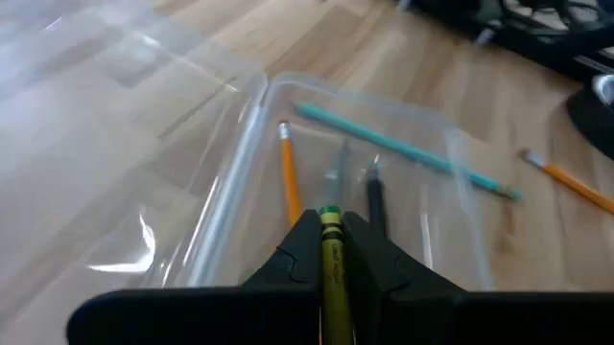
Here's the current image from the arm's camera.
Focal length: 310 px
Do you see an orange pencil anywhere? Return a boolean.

True

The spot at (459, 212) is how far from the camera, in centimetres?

21.7cm.

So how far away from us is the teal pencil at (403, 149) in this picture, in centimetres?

23.9cm.

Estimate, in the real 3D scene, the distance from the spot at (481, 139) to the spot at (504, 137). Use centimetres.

2.9cm.

